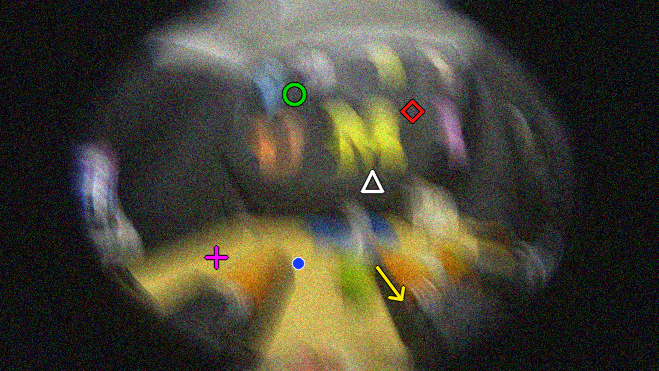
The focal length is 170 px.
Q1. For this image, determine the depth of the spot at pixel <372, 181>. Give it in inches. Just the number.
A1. 26.8

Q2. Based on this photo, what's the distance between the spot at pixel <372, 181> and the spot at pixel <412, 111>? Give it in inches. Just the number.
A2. 18.0

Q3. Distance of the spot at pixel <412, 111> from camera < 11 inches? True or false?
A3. False.

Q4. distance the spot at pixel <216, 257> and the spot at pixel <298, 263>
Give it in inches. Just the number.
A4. 10.4

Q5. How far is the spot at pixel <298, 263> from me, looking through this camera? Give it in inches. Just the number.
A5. 15.6

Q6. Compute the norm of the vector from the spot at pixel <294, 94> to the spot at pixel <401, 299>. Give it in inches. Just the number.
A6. 41.4

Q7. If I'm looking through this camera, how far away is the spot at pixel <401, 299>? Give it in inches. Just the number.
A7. 2.5

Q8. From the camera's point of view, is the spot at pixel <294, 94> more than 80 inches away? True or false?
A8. False.

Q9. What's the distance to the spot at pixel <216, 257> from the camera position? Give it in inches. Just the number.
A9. 14.5

